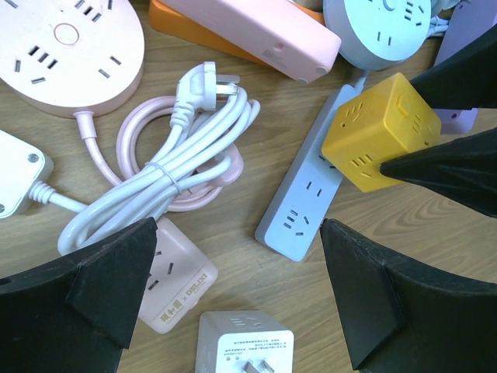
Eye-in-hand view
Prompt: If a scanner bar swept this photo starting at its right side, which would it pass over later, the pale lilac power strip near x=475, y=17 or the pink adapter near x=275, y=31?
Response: The pink adapter.

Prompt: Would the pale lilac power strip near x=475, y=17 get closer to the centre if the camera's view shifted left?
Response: No.

